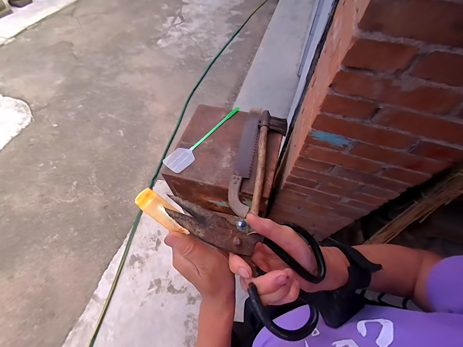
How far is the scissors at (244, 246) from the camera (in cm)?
23.1
